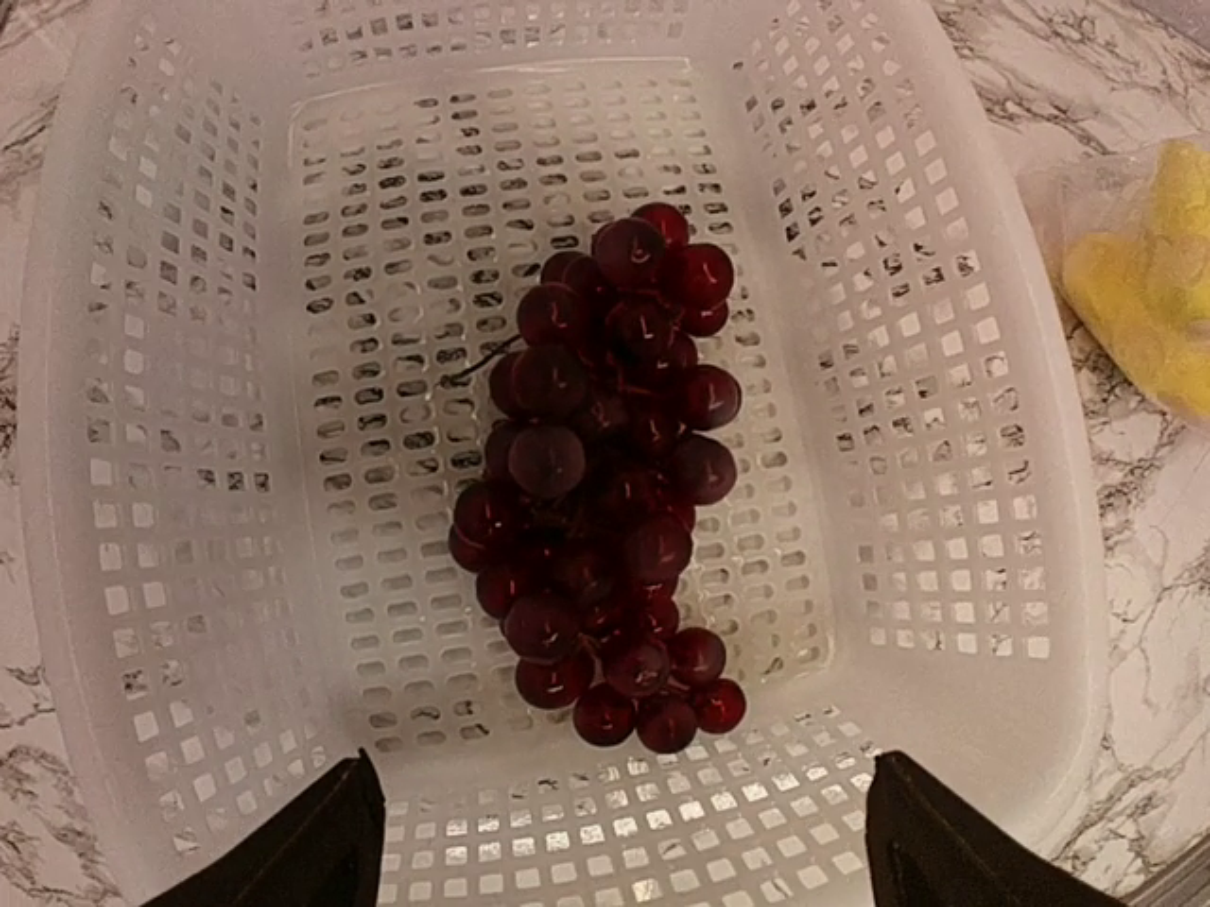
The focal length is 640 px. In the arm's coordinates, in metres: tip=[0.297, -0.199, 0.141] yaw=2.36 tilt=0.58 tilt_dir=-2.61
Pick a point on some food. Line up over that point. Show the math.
Food: at (573, 530)
Spot straight below the gripper: (576, 687)
Error right in the image ≈ -0.001 m
Error up in the image ≈ 0.046 m
Image right, in the arm's axes = (cos(yaw), sin(yaw)) = (cos(2.36), sin(2.36)) = (-0.710, 0.704)
Image up, in the arm's axes = (-sin(yaw), cos(yaw)) = (-0.704, -0.710)
Move = error right · image right + error up · image up = -0.001 · (-0.710, 0.704) + 0.046 · (-0.704, -0.710) = (-0.032, -0.033) m
Goal = tip + move = (0.297, -0.199) + (-0.032, -0.033) = (0.265, -0.232) m
Distance to move = √((-0.032)² + (-0.033)²) = 0.046 m
Lined up already (within 0.02 m)? 0.046 ≥ 0.02, so no
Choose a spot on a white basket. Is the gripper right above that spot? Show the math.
White basket: at (309, 197)
Spot straight below the gripper: (576, 687)
Error right in the image ≈ -0.105 m
Error up in the image ≈ 0.179 m
Image right, in the arm's axes = (cos(yaw), sin(yaw)) = (cos(2.36), sin(2.36)) = (-0.710, 0.704)
Image up, in the arm's axes = (-sin(yaw), cos(yaw)) = (-0.704, -0.710)
Move = error right · image right + error up · image up = -0.105 · (-0.710, 0.704) + 0.179 · (-0.704, -0.710) = (-0.051, -0.201) m
Goal = tip + move = (0.297, -0.199) + (-0.051, -0.201) = (0.246, -0.400) m
Distance to move = √((-0.051)² + (-0.201)²) = 0.207 m
Lined up (within 0.02 m)? 0.207 ≥ 0.02, so no
